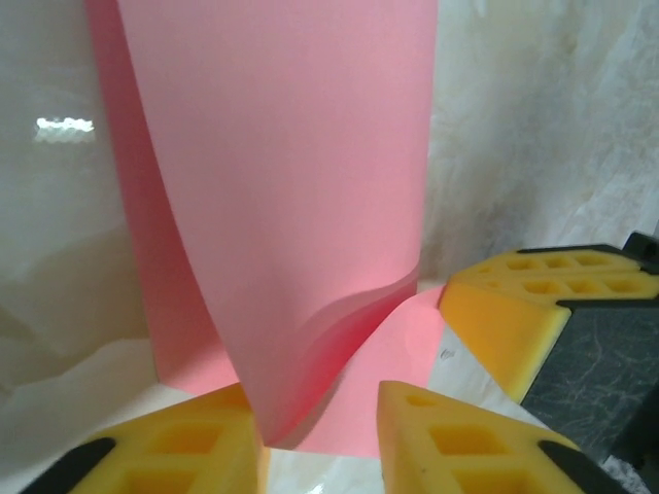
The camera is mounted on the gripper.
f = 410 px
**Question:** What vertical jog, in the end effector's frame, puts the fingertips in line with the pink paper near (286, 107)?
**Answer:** 6.1 cm up.

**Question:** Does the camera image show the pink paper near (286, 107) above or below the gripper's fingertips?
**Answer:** Above.

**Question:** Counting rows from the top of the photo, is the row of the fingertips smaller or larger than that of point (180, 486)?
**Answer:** Smaller.

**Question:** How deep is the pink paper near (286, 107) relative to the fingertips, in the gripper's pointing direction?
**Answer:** 2.7 cm.

